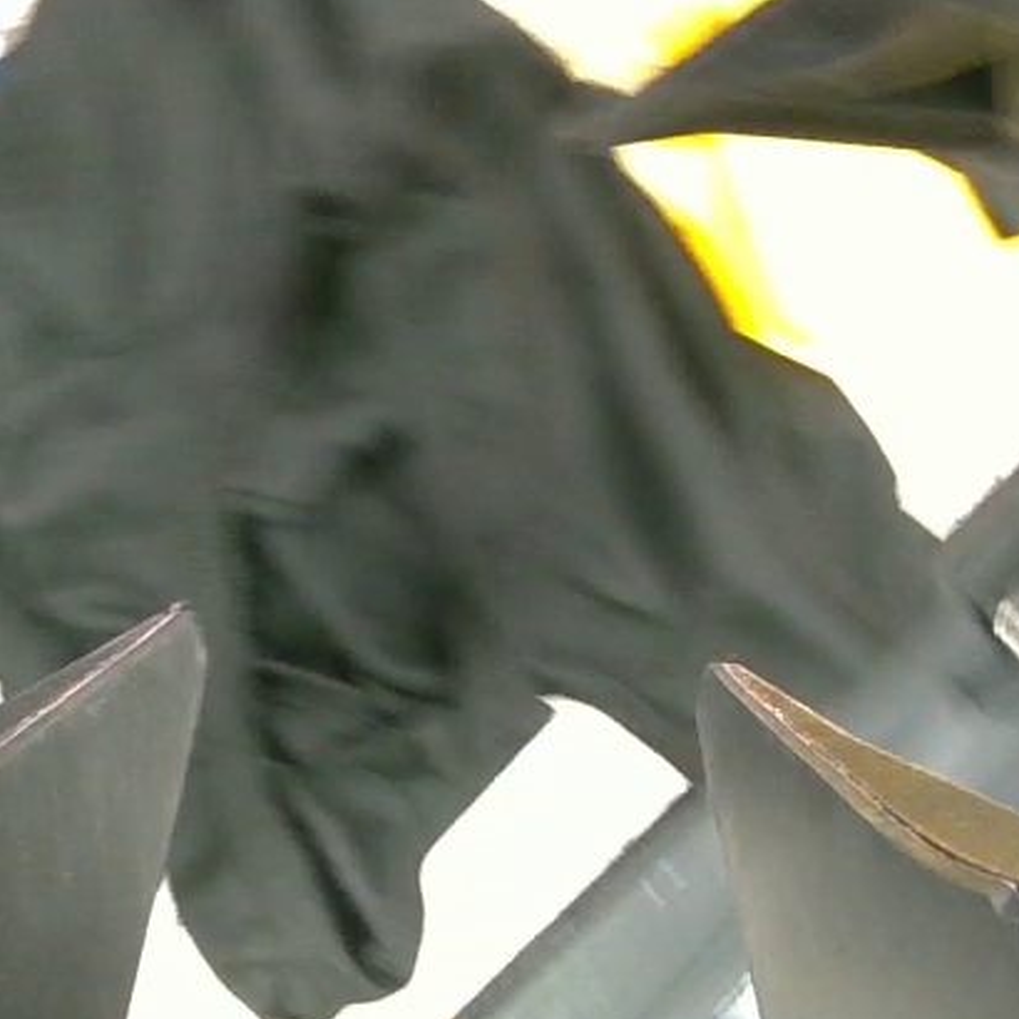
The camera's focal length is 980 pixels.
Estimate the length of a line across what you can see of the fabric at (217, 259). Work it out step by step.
Real size ≈ 23.0 cm
Edge pixels: (37, 14), (538, 695)
Size in pixels = √((538 − 37)² + (695 − 14)²) = 845 px
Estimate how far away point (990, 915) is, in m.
0.063
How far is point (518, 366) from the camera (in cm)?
26.2
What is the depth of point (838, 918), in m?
0.091
